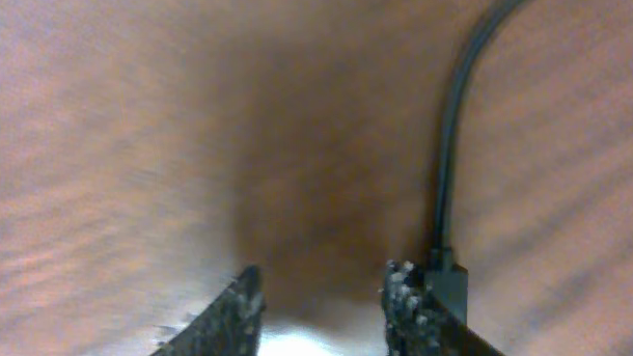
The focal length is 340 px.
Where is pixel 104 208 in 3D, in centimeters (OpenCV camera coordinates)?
(-6.9, 1.0, 10.9)

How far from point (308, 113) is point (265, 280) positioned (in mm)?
54

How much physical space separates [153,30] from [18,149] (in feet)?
0.20

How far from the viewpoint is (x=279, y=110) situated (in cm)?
10.5

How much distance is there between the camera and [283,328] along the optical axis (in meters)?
0.11

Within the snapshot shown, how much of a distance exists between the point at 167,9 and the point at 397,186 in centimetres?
9.1

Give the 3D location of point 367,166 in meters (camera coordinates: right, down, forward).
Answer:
(0.016, -0.004, 0.104)

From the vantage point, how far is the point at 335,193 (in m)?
0.10

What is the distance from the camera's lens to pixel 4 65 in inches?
4.29

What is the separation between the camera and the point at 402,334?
79mm

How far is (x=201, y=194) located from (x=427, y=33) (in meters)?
0.09

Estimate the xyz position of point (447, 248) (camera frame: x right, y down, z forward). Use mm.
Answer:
(40, 21, 101)

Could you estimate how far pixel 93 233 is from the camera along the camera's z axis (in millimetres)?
109

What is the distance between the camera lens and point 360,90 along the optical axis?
10.3 cm

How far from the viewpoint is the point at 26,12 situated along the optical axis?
0.354 feet

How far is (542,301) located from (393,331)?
0.05m

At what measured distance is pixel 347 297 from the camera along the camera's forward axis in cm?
10.5

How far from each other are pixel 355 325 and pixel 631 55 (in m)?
0.12
